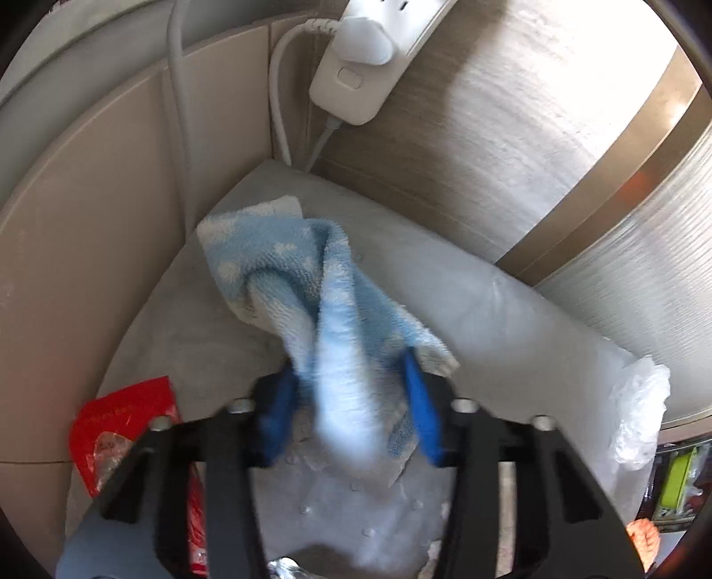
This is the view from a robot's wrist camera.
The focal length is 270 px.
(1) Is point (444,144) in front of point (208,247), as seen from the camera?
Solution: no
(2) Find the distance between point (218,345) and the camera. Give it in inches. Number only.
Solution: 4.9
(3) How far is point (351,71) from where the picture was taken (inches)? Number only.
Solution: 5.4
